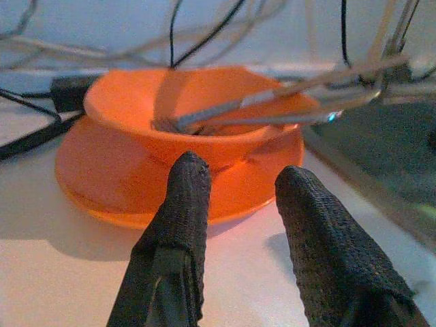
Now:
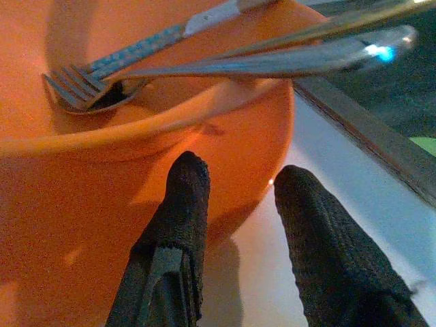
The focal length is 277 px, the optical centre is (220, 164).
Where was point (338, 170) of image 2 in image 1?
hidden
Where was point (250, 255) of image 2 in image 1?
[259, 214]
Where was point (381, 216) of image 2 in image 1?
hidden
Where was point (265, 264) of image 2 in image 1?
[267, 219]
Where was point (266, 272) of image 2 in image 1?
[267, 223]
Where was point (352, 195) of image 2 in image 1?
hidden
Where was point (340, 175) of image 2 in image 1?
hidden
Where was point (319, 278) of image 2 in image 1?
on the gripper
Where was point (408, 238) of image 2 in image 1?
hidden
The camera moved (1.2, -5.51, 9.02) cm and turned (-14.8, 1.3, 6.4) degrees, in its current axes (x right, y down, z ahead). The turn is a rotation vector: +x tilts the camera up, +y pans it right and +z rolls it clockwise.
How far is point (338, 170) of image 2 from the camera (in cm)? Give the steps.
Same point in image 1: hidden, so can't triangulate
Depth ≈ 14.9 cm
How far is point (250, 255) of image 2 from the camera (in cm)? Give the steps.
Same point in image 1: (259, 214)
Lens distortion: small
Without the rotation = (259, 214) rotated by (14.8, -1.3, -6.4) degrees = (253, 138)
Parallax in y = 138 - 255 = -117 px
Pixels from centre = 138 - 164 = -26 px
Depth = (focal length · move down - pixels from centre · move ahead) / parallax = (277 · (-5.51) - (-26) · 9.02) / (-117) = (-1526.27 - (-234.52)) / (-117) = -1291.75 / (-117) = 11.0 cm
